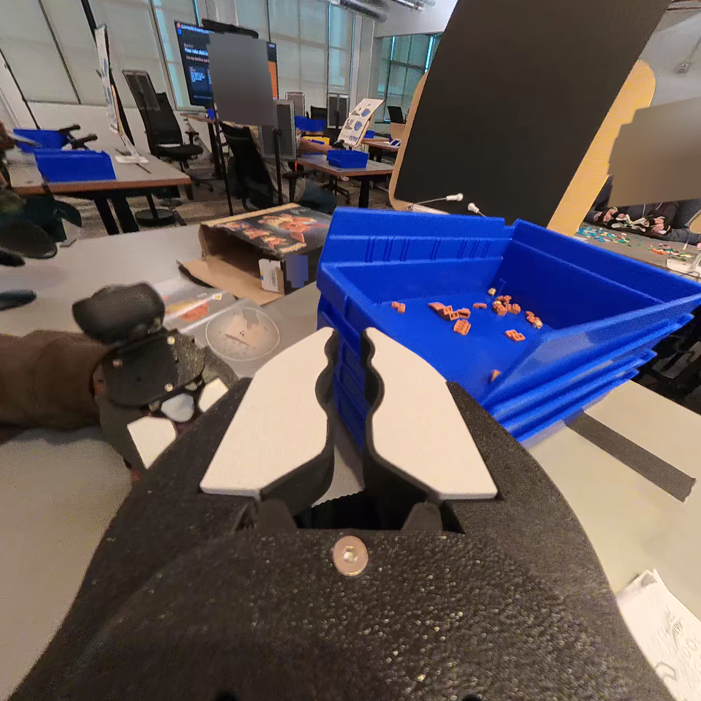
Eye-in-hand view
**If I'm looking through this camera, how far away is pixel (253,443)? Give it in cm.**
Around 7.3 cm.

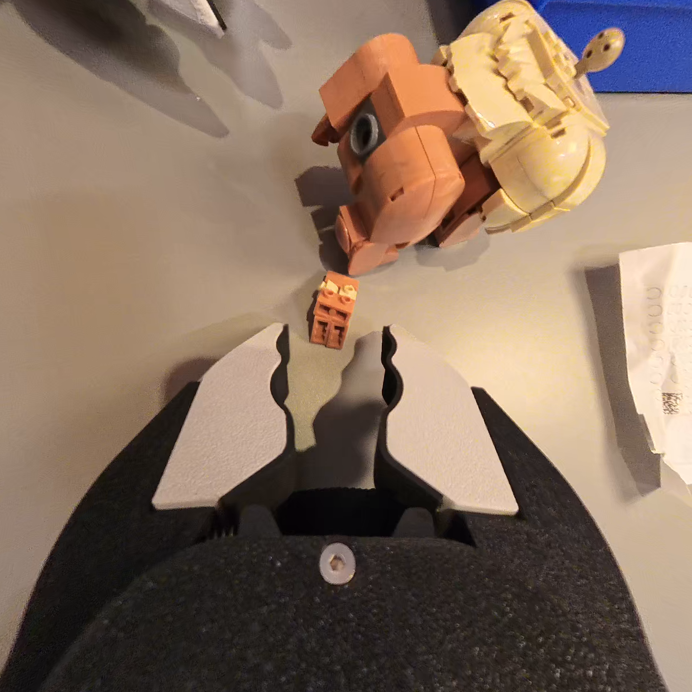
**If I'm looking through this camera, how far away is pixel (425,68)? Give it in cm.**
Around 9.6 cm.

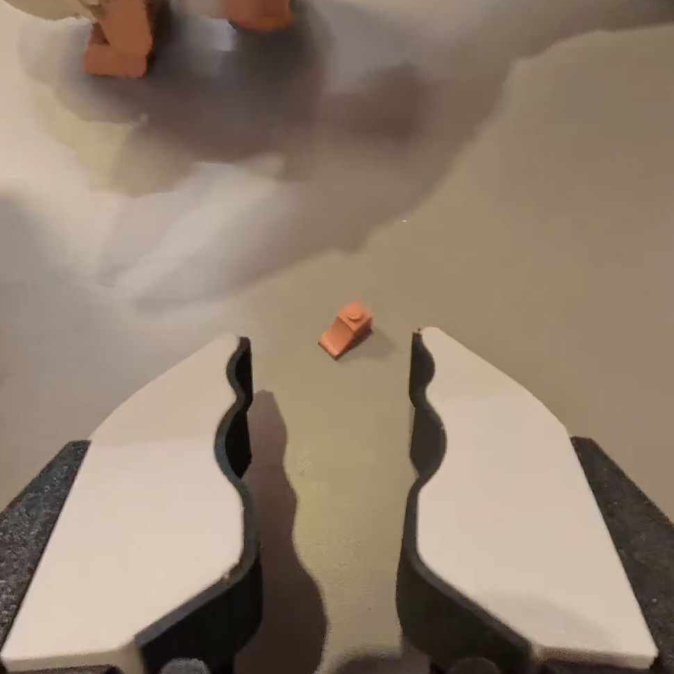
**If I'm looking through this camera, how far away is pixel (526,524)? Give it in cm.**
Around 7.5 cm.

